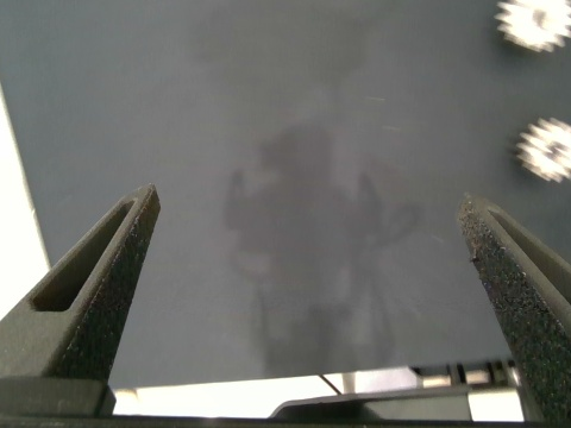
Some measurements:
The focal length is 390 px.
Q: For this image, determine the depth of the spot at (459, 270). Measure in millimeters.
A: About 348 millimeters
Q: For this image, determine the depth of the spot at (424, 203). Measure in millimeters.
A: About 336 millimeters
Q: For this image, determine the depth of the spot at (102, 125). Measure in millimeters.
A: About 331 millimeters
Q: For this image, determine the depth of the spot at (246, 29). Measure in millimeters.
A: About 310 millimeters
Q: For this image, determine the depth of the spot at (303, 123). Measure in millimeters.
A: About 325 millimeters
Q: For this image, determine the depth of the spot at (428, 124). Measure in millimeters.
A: About 320 millimeters
